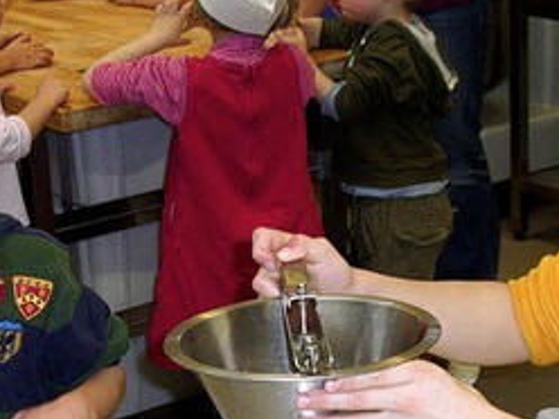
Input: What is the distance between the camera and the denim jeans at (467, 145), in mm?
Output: 4263 mm
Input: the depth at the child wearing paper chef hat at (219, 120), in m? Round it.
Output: 3.61 m
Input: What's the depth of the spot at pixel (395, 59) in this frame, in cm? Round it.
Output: 377 cm
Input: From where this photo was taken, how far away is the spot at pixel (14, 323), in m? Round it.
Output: 2.82 m
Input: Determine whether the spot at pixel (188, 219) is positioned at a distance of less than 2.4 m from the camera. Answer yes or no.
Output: no
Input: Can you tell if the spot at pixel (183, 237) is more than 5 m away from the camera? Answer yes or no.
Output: no
